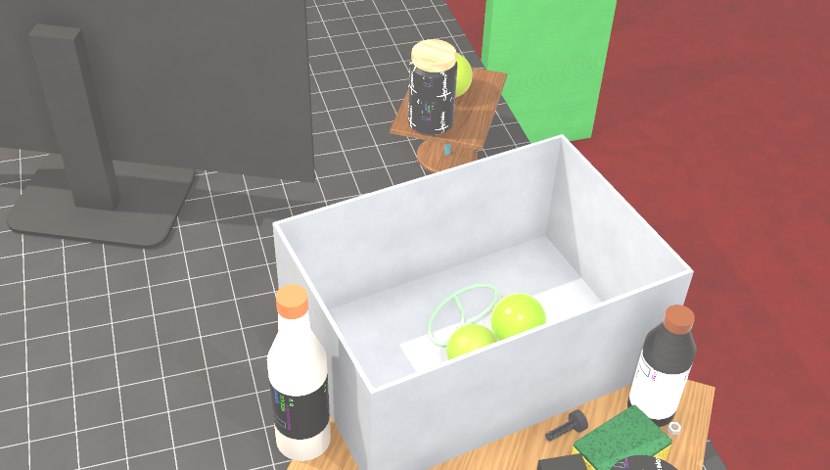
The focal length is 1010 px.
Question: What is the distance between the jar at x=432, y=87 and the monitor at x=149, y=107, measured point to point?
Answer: 0.4 m

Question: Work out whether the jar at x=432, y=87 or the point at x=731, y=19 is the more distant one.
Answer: the point at x=731, y=19

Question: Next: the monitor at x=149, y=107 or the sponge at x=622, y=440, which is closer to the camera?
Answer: the sponge

